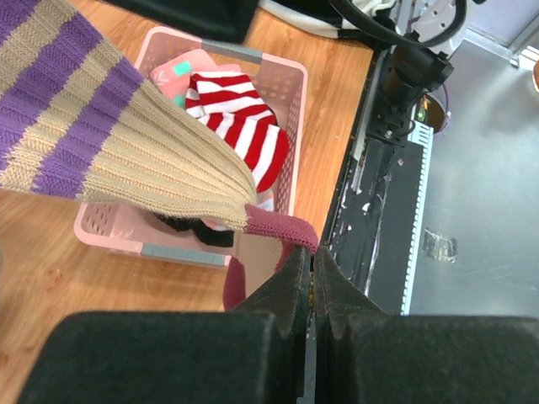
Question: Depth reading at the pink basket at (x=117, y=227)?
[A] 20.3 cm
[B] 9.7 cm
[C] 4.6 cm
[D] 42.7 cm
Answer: [D]

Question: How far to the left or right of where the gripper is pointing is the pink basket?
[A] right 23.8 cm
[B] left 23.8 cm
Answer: [B]

